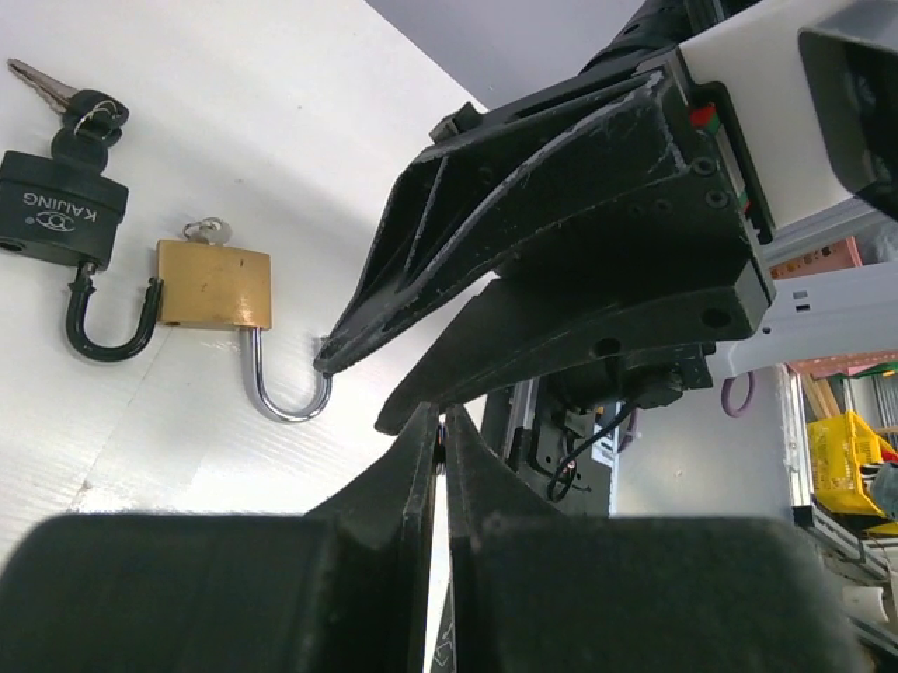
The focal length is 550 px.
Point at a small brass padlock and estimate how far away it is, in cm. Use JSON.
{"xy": [216, 286], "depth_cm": 32.9}
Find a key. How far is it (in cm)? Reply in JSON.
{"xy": [91, 112], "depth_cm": 31.3}
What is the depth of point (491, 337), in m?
0.18
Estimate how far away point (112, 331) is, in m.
0.30
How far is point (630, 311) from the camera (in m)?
0.16
